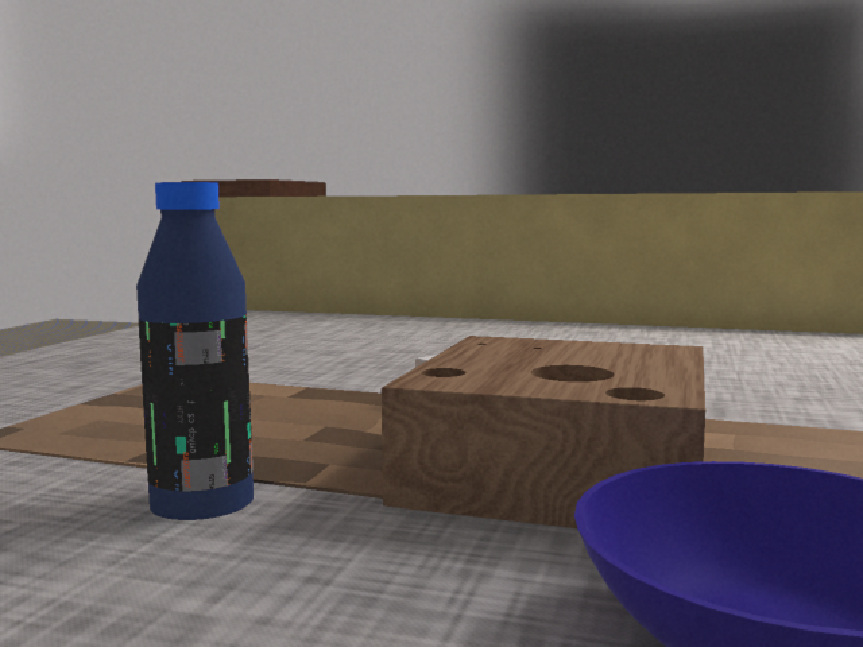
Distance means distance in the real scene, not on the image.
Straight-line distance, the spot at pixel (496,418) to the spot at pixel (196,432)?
146 mm
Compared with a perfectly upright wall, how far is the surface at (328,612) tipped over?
90 degrees
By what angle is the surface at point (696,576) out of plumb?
53 degrees
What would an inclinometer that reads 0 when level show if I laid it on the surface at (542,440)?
90 degrees
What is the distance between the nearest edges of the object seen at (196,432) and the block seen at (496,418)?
70 mm
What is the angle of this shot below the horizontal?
8 degrees
